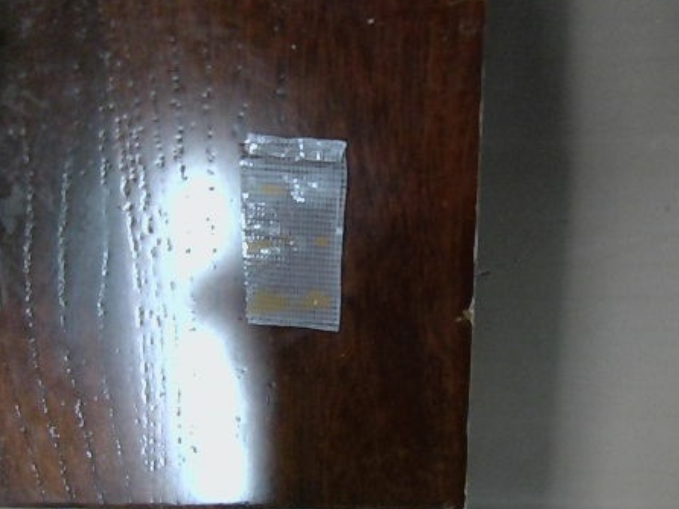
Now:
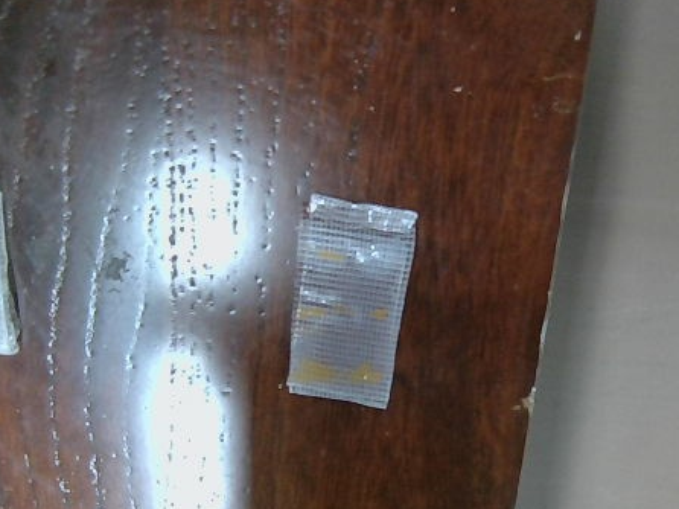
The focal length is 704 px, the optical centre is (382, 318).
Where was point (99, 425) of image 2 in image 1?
[80, 371]
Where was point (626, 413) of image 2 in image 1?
[605, 348]
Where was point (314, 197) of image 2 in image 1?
[250, 136]
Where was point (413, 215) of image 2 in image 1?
[342, 144]
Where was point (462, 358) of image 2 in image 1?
[403, 276]
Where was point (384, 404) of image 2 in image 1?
[336, 327]
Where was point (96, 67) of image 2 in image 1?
[40, 35]
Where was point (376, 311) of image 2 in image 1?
[320, 239]
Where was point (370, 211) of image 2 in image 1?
[302, 144]
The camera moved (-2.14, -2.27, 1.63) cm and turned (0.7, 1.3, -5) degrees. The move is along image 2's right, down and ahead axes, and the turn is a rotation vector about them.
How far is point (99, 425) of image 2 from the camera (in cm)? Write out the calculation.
In image 1: (80, 371)
Lens distortion: small
Without the rotation = (80, 371) rotated by (-0.7, -1.3, 5) degrees = (57, 353)
Parallax in y = 353 - 425 = -72 px
Pixels from centre = 353 - 318 = 35 px
Depth = (focal length × move down - pixels from centre × move ahead) / parallax = (704 × (-2.27) - 35 × 1.63) / (-72) = (-1598.08 - 57.05) / (-72) = -1655.13 / (-72) = 23.0 cm
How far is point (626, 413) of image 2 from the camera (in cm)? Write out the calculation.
In image 1: (605, 348)
Lens distortion: small
Without the rotation = (605, 348) rotated by (-0.7, -1.3, 5) degrees = (584, 375)
Parallax in x = 584 - 626 = -42 px
Pixels from centre = 584 - 382 = 202 px
Depth = (focal length × move right - pixels from centre × move ahead) / parallax = (704 × (-2.14) - 202 × 1.63) / (-42) = (-1506.56 - 329.26) / (-42) = -1835.82 / (-42) = 43.7 cm
